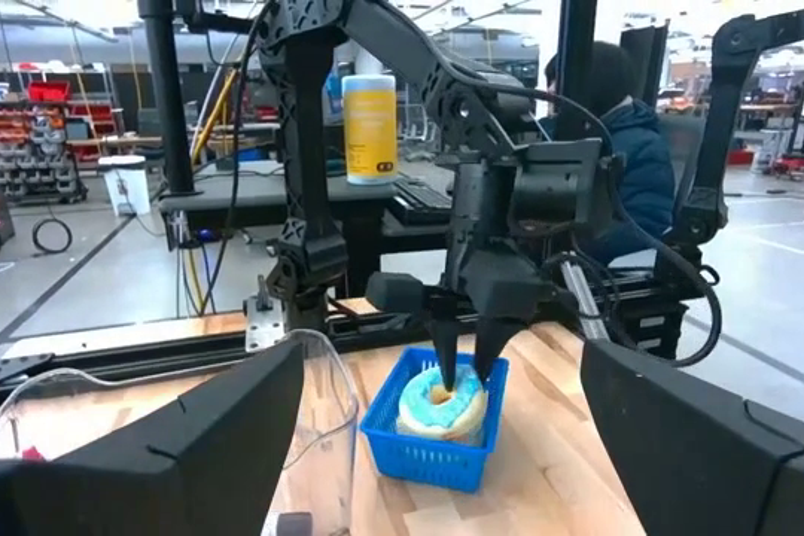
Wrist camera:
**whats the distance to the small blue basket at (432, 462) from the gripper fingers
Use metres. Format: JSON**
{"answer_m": 0.323}

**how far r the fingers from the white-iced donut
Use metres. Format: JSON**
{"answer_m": 0.323}

